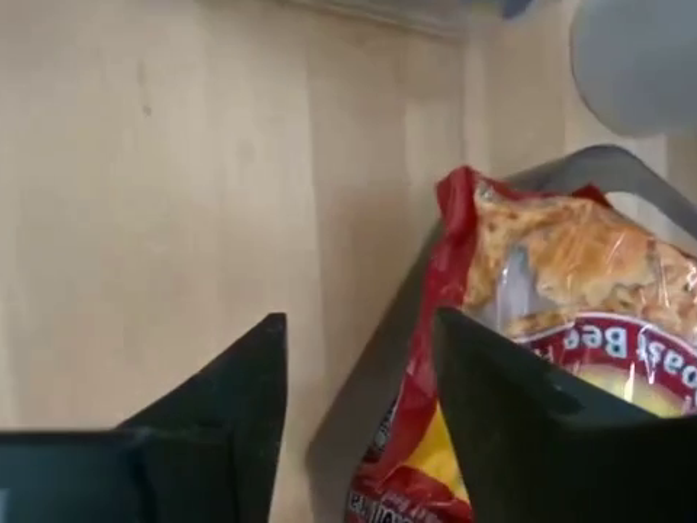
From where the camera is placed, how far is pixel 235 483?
2.39 inches

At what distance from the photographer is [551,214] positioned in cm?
18.2

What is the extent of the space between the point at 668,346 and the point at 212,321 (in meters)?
0.175

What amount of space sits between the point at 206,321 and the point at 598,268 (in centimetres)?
15.8

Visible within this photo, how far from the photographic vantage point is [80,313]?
0.627 feet

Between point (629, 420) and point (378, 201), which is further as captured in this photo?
point (378, 201)

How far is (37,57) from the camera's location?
0.181 meters

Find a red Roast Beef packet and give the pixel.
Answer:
(600, 342)

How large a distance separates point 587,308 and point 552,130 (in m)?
0.120

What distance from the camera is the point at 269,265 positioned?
0.214 meters

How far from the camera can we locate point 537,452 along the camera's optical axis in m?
0.065

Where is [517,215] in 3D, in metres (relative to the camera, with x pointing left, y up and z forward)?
(-0.063, 0.017, 0.182)

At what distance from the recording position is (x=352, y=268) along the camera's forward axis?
226 millimetres

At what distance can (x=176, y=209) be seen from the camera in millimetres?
201

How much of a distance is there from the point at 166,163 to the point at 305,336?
100 millimetres

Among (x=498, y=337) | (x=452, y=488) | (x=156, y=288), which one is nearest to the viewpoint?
(x=498, y=337)

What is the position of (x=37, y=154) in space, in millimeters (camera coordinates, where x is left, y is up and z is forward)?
(129, 44, 183)

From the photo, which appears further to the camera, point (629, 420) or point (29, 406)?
point (29, 406)
